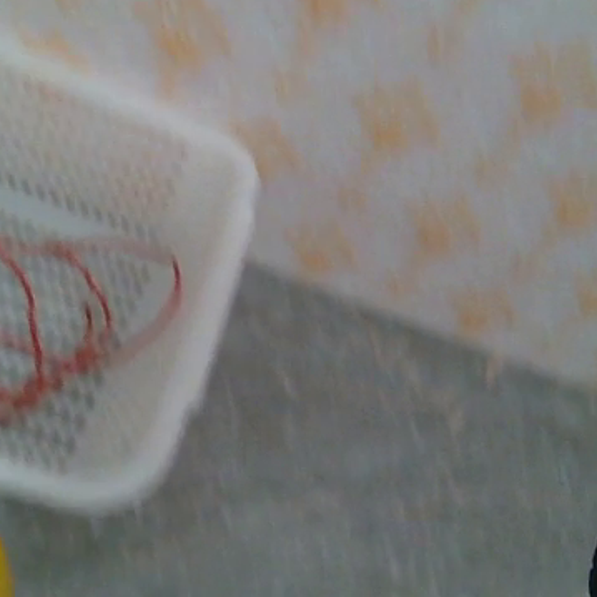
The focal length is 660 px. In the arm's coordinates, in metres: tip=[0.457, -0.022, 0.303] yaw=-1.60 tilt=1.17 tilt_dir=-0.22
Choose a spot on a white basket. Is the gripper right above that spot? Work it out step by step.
White basket: pixel (212, 255)
Spot straight below the gripper: below the image
Gap right in the image: about 0.024 m
Gap up in the image: about 0.239 m
Image right, in the arm's axes = (cos(yaw), sin(yaw)) = (cos(-1.60), sin(-1.60)) = (-0.029, -1.000)
Image up, in the arm's axes = (-sin(yaw), cos(yaw)) = (1.000, -0.029)
Move = gap right * image right + gap up * image up = 0.024 * (-0.029, -1.000) + 0.239 * (1.000, -0.029) = (0.238, -0.031) m
New position = tip + move = (0.457, -0.022) + (0.238, -0.031) = (0.695, -0.053) m
Length of the move = sqrt(0.238^2 + (-0.031)^2) = 0.240 m
Lined up (within 0.02 m)? 0.240 >= 0.02, so no
